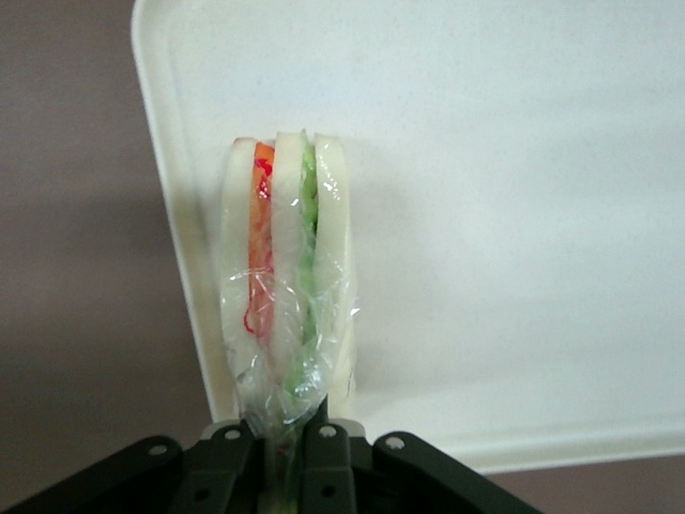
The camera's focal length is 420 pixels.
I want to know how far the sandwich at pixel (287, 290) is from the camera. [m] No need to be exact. 0.14 m
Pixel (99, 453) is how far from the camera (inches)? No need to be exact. 9 in
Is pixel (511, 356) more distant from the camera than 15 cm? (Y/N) Y
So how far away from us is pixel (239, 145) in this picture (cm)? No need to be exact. 18 cm
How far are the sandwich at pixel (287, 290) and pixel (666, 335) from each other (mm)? 222 mm
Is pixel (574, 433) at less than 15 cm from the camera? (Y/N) N
